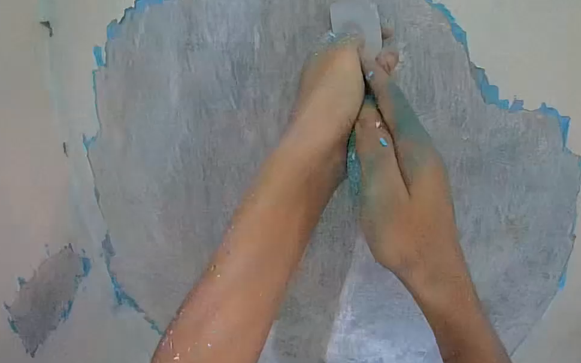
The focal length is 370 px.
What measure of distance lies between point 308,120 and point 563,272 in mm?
384

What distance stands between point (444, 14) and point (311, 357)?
0.513m

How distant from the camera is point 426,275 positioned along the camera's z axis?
204 millimetres

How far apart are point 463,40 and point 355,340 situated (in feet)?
1.396

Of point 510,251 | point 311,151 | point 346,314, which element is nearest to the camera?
point 311,151

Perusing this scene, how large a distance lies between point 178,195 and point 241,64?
189 millimetres

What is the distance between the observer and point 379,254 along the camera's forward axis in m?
0.210

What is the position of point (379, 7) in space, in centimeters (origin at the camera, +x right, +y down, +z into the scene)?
(7.4, -15.1, 28.6)

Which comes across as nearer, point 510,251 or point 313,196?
point 313,196

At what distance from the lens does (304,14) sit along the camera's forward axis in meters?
0.308

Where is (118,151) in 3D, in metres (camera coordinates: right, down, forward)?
(-0.219, -0.041, 0.434)

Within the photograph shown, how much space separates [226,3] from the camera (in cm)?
31.7

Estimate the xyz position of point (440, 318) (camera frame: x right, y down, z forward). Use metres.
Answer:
(0.097, 0.088, 0.212)

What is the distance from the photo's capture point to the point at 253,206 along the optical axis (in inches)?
9.19

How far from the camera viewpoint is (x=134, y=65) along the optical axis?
369 millimetres

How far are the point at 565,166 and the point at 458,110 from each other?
0.138 m

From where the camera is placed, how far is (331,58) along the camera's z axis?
23.8 centimetres

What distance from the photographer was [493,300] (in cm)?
40.5

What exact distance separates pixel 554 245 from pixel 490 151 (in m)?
0.154

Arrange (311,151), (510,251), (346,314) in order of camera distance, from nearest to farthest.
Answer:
(311,151), (510,251), (346,314)

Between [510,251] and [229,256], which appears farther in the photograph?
[510,251]

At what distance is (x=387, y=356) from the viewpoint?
50.6cm
